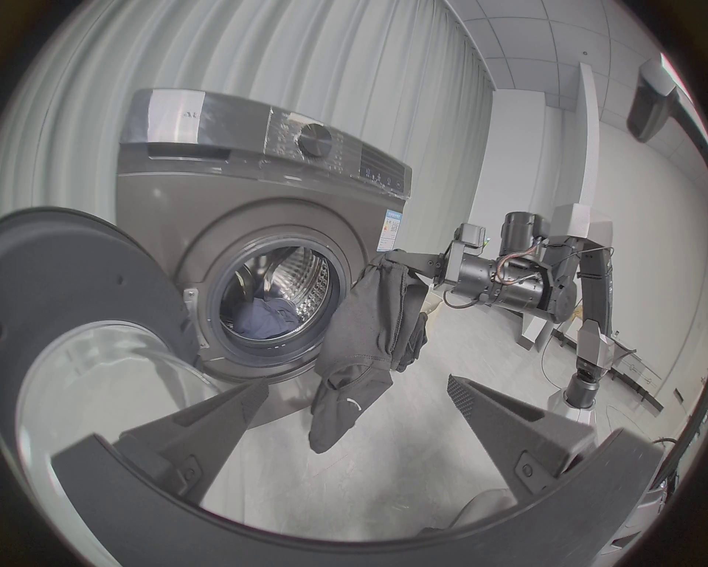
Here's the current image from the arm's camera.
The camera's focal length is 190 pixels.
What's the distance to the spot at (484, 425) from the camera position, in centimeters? The spot at (484, 425) sits about 6 centimeters away.
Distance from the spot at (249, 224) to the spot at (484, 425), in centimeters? roughly 36 centimeters
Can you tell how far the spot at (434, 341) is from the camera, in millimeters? 1200 millimeters or so.
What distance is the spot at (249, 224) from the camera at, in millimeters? Somewhere near 287 millimeters.
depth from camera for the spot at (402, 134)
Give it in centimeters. Roughly 100 centimeters.
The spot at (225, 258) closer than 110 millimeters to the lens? no
